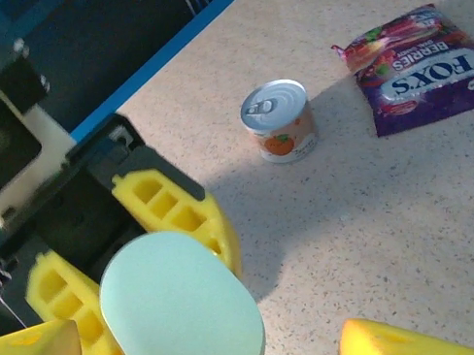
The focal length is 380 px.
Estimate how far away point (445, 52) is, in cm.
38.3
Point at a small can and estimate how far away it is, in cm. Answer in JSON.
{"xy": [280, 121], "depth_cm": 39.7}
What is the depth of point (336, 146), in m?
0.423
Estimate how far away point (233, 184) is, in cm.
46.1
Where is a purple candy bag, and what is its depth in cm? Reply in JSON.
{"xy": [425, 68], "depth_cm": 38.3}
